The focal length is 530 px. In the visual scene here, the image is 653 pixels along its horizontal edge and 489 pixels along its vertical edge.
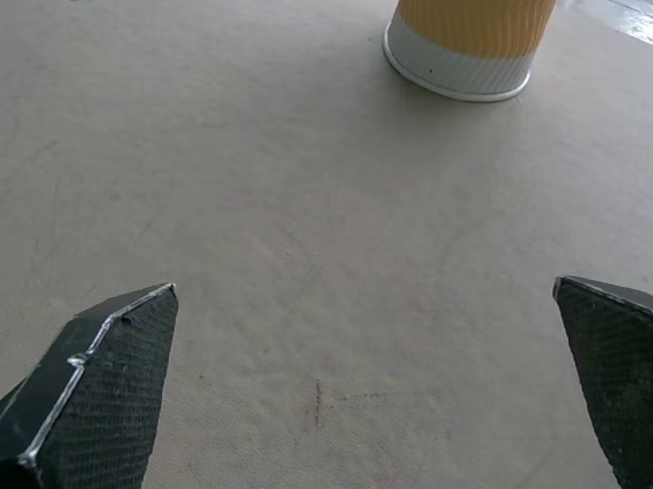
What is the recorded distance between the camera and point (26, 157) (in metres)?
0.17

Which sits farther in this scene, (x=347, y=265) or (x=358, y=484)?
(x=347, y=265)

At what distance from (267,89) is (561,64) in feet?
0.46

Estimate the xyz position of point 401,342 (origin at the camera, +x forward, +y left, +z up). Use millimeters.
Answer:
(149, -21, -27)

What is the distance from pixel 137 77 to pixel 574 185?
173 mm

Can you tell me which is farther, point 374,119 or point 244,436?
point 374,119

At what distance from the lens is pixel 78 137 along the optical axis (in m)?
0.18

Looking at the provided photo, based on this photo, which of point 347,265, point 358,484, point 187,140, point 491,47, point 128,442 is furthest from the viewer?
point 491,47

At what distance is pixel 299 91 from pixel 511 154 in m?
0.09

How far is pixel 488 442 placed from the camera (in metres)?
0.13

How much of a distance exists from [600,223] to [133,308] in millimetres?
168

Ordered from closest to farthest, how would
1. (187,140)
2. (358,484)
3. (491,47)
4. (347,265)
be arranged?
(358,484) → (347,265) → (187,140) → (491,47)

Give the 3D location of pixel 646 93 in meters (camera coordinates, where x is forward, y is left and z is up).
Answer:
(0.244, -0.148, 0.070)

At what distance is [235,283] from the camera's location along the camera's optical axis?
0.503 ft

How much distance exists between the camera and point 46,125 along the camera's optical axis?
0.598ft

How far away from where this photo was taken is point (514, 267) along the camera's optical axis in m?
0.17

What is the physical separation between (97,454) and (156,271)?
91 mm

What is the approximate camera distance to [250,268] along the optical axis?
15.7 centimetres

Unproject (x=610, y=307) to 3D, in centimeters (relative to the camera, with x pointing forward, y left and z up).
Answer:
(8.3, -4.5, -1.0)

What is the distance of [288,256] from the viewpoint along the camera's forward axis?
0.531ft

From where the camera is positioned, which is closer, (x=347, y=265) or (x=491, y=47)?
(x=347, y=265)

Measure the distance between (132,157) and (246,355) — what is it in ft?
0.28

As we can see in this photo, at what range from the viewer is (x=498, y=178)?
0.20 meters
